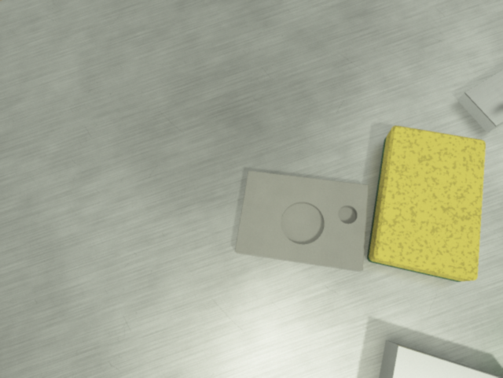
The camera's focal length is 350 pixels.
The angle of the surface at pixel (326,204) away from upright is 90°.
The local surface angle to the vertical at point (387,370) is 0°.
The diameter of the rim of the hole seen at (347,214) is 1.4 cm.
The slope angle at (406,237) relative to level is 0°.
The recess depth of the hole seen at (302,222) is 0.5 cm.
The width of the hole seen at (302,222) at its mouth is 3.2 cm.
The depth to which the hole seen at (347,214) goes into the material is 0.6 cm.
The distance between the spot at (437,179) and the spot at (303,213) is 9.7 cm.
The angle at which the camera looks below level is 72°.
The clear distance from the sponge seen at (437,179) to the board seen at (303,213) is 0.4 cm.
